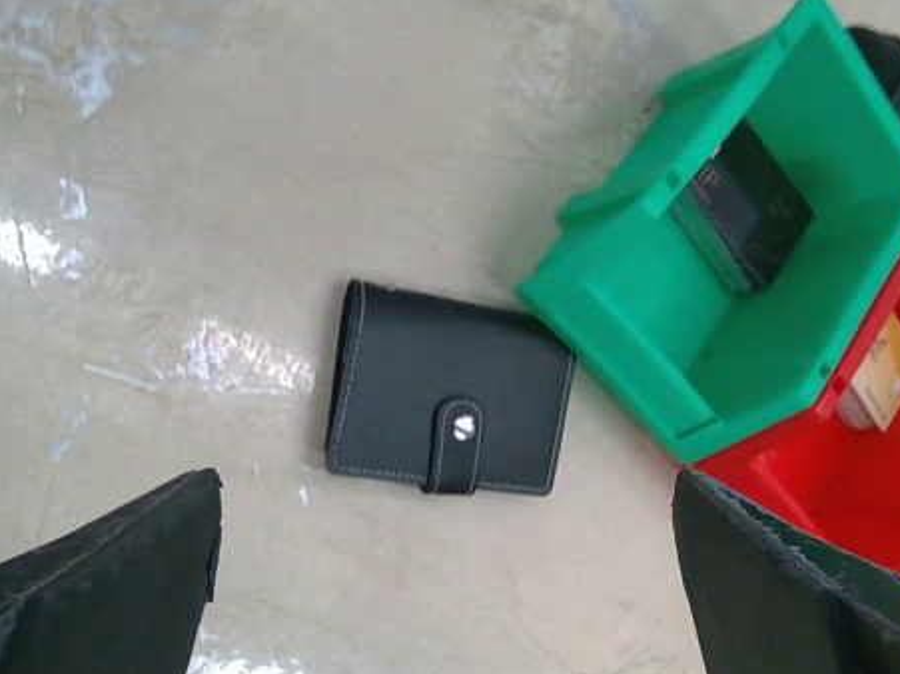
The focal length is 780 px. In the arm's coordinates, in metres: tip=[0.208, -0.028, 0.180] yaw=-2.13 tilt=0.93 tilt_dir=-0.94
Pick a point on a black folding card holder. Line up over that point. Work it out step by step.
Black folding card holder: at (450, 387)
Spot straight below the gripper: (262, 417)
Gap right in the image ≈ 0.071 m
Gap up in the image ≈ 0.010 m
Image right, in the arm's axes = (cos(yaw), sin(yaw)) = (cos(-2.13), sin(-2.13)) = (-0.531, -0.848)
Image up, in the arm's axes = (-sin(yaw), cos(yaw)) = (0.848, -0.531)
Move = gap right · image right + gap up · image up = 0.071 · (-0.531, -0.848) + 0.010 · (0.848, -0.531) = (-0.029, -0.066) m
Target = tip + move = (0.208, -0.028) + (-0.029, -0.066) = (0.179, -0.094) m
Length of the move = √((-0.029)² + (-0.066)²) = 0.072 m
Lined up before moving (within 0.02 m)? 0.072 ≥ 0.02, so no
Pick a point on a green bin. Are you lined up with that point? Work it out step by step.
Green bin: at (711, 365)
Spot straight below the gripper: (262, 417)
Gap right in the image ≈ 0.216 m
Gap up in the image ≈ 0.019 m
Image right, in the arm's axes = (cos(yaw), sin(yaw)) = (cos(-2.13), sin(-2.13)) = (-0.531, -0.848)
Image up, in the arm's axes = (-sin(yaw), cos(yaw)) = (0.848, -0.531)
Move = gap right · image right + gap up · image up = 0.216 · (-0.531, -0.848) + 0.019 · (0.848, -0.531) = (-0.099, -0.193) m
Target = tip + move = (0.208, -0.028) + (-0.099, -0.193) = (0.109, -0.221) m
Length of the move = √((-0.099)² + (-0.193)²) = 0.217 m
Lined up (within 0.02 m)? 0.217 ≥ 0.02, so no
